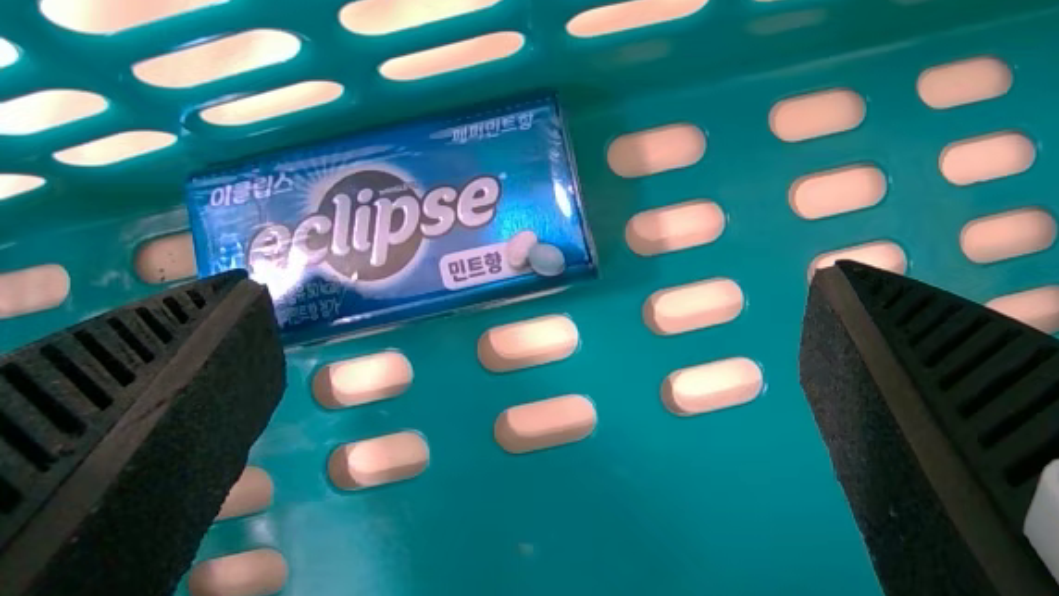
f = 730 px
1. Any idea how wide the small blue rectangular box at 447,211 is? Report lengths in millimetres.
37 mm
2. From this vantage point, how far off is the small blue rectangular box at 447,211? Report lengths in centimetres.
13.9 cm
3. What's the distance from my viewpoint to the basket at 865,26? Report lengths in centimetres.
15.5 cm
